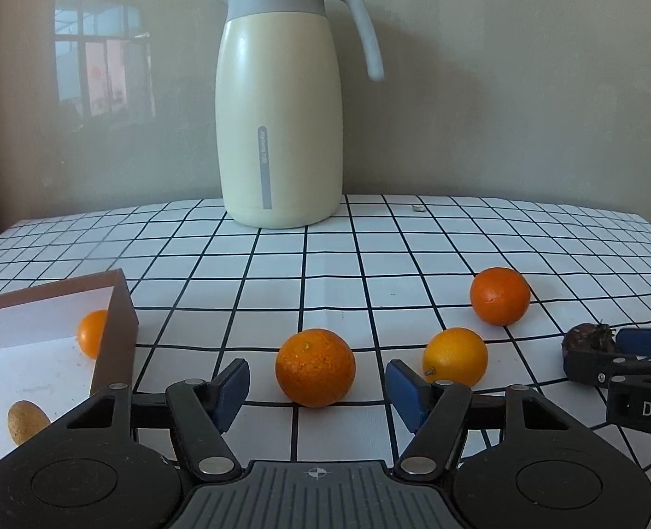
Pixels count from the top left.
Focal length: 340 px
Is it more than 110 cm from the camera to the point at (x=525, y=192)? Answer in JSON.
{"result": false}
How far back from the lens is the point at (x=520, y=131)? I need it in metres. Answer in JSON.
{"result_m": 0.418}
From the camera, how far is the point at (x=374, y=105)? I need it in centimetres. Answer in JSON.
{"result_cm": 40.8}
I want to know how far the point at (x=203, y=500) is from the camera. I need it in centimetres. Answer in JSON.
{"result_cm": 4.7}
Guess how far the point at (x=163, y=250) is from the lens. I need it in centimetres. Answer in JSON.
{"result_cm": 31.8}
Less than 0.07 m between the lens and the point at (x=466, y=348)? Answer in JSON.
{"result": false}
